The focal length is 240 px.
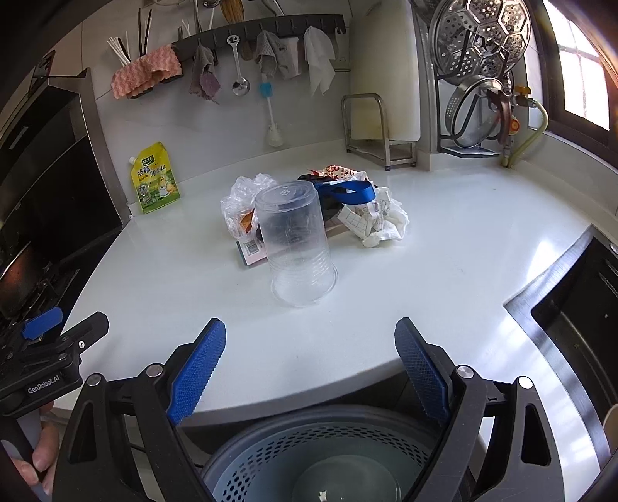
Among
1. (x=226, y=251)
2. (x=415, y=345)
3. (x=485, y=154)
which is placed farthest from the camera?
(x=485, y=154)

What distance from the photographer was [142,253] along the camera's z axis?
35.1cm

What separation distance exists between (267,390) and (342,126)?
659 mm

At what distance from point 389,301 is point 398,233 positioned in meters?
0.088

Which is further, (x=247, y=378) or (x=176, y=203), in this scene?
(x=176, y=203)

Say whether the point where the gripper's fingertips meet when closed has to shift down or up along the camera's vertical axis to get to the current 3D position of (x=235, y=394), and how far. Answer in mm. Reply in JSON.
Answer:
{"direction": "down", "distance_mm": 60}

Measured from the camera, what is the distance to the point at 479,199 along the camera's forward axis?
1.049 ft

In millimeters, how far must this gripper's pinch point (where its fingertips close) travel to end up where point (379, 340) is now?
69

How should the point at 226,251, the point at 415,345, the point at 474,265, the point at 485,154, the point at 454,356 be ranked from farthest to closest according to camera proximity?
1. the point at 485,154
2. the point at 226,251
3. the point at 474,265
4. the point at 454,356
5. the point at 415,345

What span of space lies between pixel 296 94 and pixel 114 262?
583 millimetres

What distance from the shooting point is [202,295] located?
24.1cm

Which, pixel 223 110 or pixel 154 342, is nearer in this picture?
pixel 154 342

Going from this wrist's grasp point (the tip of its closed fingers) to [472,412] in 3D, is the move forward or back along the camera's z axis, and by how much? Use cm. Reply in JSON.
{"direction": "back", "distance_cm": 8.0}

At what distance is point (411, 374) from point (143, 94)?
746 mm

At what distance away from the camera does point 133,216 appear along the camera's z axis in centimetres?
55.4

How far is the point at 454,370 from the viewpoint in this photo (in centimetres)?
7.0

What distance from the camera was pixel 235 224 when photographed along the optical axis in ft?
0.858

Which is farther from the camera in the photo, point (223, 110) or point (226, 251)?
point (223, 110)

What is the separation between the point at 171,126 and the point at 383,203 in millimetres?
577

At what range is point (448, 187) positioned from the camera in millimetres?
366

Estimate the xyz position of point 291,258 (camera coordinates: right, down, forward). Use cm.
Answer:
(-1.5, -0.3, 18.8)

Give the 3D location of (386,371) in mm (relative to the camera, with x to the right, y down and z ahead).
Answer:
(59, 84, 165)

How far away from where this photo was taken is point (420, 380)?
0.268 ft

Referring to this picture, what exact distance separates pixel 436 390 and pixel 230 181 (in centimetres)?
62.2

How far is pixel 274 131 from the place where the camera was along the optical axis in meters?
0.547

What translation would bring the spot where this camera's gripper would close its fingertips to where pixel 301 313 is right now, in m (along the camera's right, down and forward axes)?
(-0.009, 0.007, 0.074)

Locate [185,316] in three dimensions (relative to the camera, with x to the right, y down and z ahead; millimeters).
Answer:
(-129, 55, 218)
